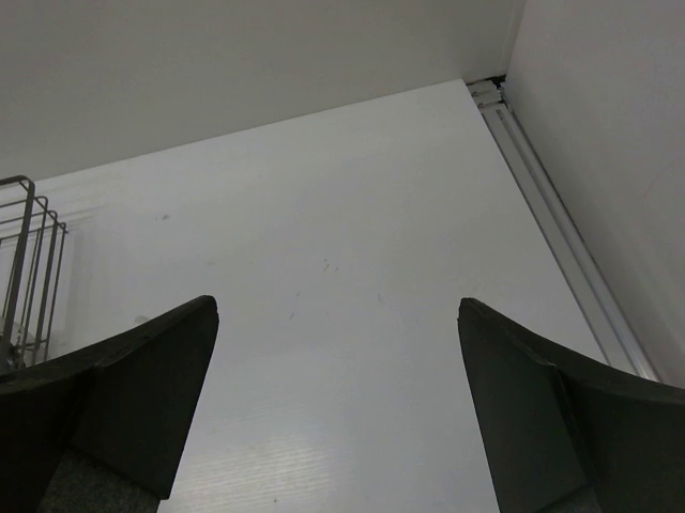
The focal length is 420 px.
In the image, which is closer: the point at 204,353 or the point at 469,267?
the point at 204,353

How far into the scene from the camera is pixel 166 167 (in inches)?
27.40

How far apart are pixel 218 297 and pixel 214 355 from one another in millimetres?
80

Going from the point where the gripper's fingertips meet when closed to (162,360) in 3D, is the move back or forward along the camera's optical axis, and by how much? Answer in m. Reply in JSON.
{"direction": "back", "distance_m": 0.042}

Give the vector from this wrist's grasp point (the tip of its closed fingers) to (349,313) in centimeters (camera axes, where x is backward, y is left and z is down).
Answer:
(-39.1, -0.3, 5.8)

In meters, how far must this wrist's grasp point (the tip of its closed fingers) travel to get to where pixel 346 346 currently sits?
0.38

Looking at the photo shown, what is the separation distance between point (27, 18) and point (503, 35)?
2.143ft

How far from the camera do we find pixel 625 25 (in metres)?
0.43

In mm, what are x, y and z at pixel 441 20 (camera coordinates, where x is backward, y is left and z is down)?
(-618, -133, -346)

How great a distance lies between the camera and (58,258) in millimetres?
632

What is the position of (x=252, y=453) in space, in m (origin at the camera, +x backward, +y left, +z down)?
(-0.471, 0.112, 0.226)

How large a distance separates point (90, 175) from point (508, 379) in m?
0.79

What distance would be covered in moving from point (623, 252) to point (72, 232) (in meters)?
0.79

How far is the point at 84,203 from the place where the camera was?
67.8 cm

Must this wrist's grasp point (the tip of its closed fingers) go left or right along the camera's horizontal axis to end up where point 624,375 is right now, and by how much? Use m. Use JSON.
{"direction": "right", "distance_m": 0.059}

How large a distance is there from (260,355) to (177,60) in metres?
0.42

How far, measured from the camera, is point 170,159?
0.70 metres

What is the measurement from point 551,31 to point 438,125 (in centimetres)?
19.7

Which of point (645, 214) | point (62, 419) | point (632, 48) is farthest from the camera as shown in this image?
point (645, 214)

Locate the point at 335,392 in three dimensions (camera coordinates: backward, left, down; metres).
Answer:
(-0.495, 0.019, 0.164)

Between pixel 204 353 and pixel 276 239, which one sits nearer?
pixel 204 353

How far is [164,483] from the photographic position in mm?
109

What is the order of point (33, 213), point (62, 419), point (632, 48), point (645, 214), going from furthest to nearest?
point (33, 213)
point (645, 214)
point (632, 48)
point (62, 419)

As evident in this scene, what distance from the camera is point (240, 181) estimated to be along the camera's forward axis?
66.4cm

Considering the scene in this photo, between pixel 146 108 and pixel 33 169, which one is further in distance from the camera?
pixel 33 169

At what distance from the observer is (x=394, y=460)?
0.46 meters

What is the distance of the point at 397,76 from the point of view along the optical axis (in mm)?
689
